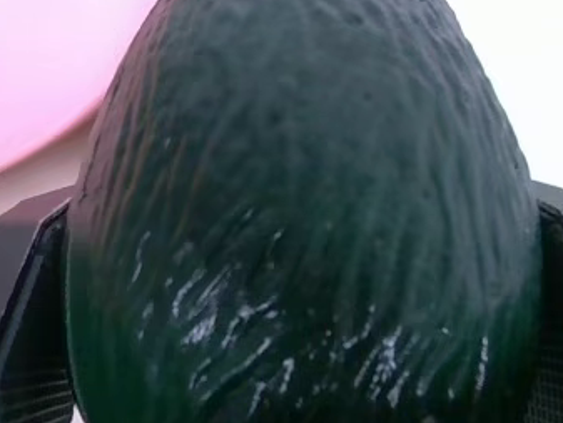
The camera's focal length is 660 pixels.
From the viewpoint of this shot, is the avocado at 301,213 under 2 cm away? Yes or no?
No.

the depth at point 172,121? Round it.
6 cm.

Point 204,189 to the avocado at 301,213, how far? Round it.
1 cm.

Distance from point 177,238 to point 515,318? Round it.
3 cm.

